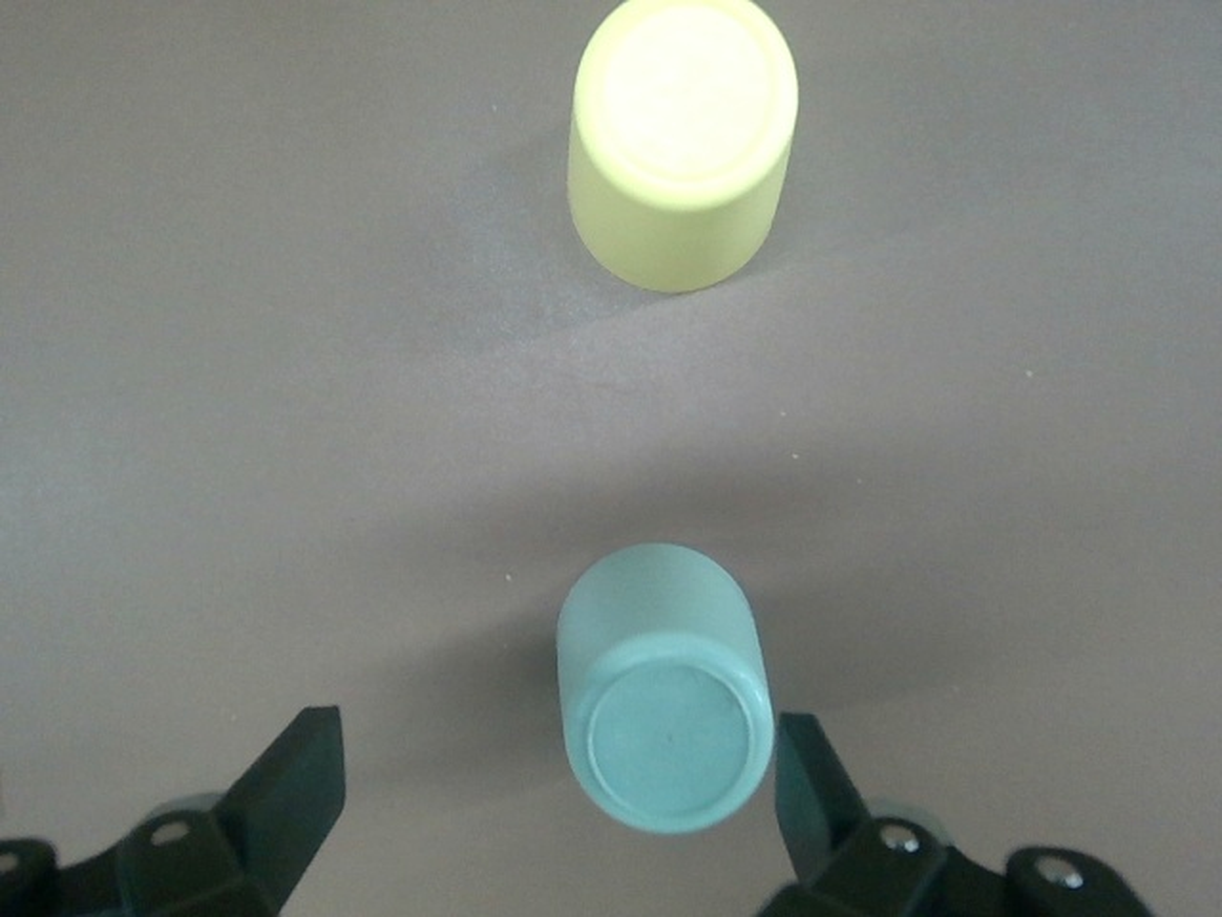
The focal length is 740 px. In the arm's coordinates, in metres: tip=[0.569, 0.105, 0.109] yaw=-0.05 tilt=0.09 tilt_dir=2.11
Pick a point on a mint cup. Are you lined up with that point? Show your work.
Mint cup: pixel (661, 688)
Where the gripper would land: (580, 679)
Gap right in the picture ≈ 0.021 m
Gap up in the picture ≈ 0.000 m
Picture right, in the arm's axes = (cos(yaw), sin(yaw)) = (cos(-0.05), sin(-0.05)) = (0.999, -0.050)
Picture up, in the arm's axes = (-sin(yaw), cos(yaw)) = (0.050, 0.999)
Move = gap right × picture right + gap up × picture up = 0.021 × (0.999, -0.050) + 0.000 × (0.050, 0.999) = (0.021, -0.001) m
Goal = tip + move = (0.569, 0.105) + (0.021, -0.001) = (0.590, 0.104) m
Distance to move = √(0.021² + (-0.001)²) = 0.021 m
Lined up (within 0.02 m)? 0.021 ≥ 0.02, so no
